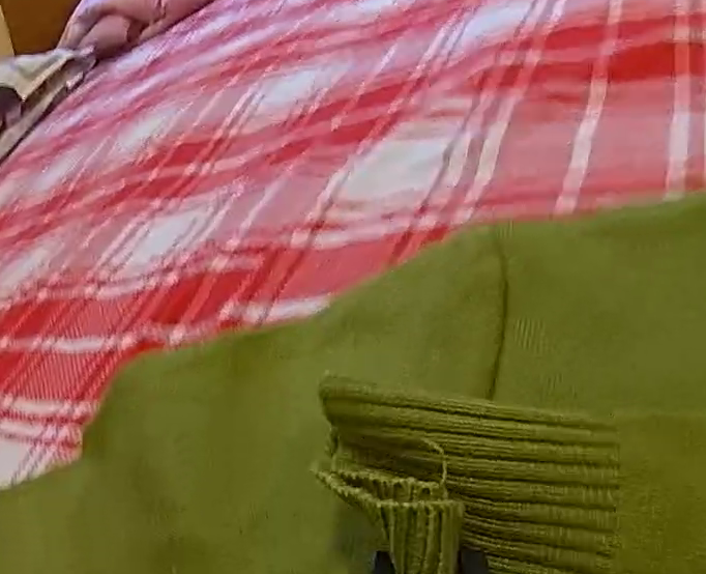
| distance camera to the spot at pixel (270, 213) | 0.310 m |
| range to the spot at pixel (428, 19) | 0.444 m |
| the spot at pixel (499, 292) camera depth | 0.177 m |
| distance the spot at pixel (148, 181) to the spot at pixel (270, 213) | 0.179 m |
